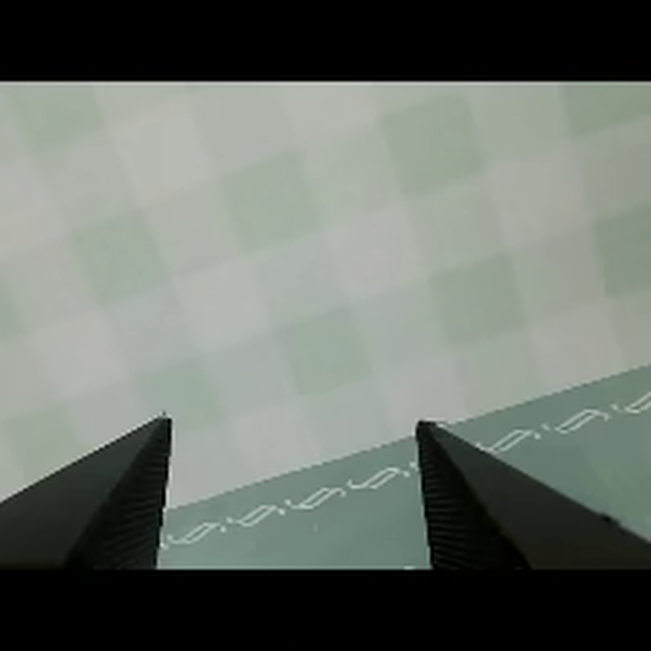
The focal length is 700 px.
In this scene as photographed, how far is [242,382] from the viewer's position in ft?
1.172

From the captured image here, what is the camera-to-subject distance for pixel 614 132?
31.3 cm

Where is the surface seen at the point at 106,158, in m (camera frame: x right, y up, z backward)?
(-0.092, 0.083, -0.326)

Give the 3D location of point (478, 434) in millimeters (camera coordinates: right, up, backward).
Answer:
(90, -51, -360)

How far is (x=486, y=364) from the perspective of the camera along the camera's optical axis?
0.349 meters

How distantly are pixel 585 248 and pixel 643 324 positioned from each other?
1.93 inches

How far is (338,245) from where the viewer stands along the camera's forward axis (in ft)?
1.096

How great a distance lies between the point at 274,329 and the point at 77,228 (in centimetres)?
10.7

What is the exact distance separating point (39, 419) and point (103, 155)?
144mm

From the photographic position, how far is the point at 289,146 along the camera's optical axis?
1.053ft

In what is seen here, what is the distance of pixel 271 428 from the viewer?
36.4 cm

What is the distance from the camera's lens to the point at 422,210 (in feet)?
1.073

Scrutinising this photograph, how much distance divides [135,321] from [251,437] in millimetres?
85

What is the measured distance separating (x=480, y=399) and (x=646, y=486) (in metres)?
0.101

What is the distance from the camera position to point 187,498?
0.379m

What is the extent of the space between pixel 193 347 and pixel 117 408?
0.054 m

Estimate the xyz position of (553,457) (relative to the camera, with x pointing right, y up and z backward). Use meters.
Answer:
(0.130, -0.063, -0.362)

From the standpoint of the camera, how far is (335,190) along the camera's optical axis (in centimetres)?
32.6
